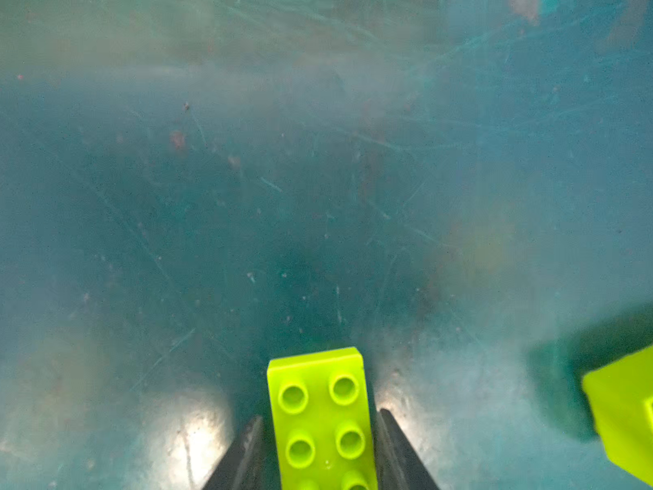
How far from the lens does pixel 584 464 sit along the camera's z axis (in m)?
0.10

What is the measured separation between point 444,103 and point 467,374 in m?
0.09

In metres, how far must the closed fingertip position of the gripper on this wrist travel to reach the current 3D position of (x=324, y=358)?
0.03

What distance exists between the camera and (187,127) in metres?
0.10

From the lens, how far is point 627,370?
99 millimetres

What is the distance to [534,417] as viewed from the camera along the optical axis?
10.3 cm

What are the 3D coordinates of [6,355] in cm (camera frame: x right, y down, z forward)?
(-10.8, 3.4, 8.4)

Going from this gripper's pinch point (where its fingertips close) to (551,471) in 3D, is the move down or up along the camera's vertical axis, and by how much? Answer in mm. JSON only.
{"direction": "down", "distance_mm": 22}

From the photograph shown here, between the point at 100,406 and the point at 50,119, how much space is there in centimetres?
9.2

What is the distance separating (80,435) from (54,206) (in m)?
0.07

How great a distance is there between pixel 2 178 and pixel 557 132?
197 mm

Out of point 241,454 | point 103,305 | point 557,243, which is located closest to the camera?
point 241,454

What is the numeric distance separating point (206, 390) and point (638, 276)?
168mm

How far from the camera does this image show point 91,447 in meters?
0.09

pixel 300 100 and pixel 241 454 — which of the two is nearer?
pixel 241 454

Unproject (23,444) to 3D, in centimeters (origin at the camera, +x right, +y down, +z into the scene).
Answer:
(-10.3, 6.3, 8.2)

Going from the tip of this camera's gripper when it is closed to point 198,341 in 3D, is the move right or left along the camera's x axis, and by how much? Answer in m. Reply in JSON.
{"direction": "left", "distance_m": 0.039}

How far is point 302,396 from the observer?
0.08 metres

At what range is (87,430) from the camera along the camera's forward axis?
0.279ft

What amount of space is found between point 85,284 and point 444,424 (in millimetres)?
136

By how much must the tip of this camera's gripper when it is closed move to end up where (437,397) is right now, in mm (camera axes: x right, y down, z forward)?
(47, -6, 10)

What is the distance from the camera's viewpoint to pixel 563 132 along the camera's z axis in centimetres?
11.2

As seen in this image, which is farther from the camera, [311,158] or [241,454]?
[311,158]

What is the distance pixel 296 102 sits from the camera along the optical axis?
0.10 m

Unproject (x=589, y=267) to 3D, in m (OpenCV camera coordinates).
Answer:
(0.101, 0.008, 0.110)

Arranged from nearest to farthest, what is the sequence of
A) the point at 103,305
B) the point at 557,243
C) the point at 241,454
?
1. the point at 241,454
2. the point at 103,305
3. the point at 557,243
